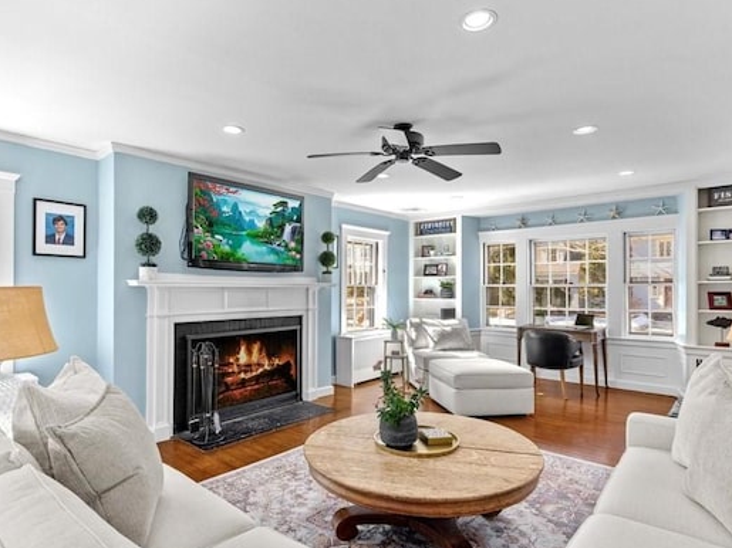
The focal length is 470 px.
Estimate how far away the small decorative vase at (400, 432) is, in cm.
237.7
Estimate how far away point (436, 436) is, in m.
2.428
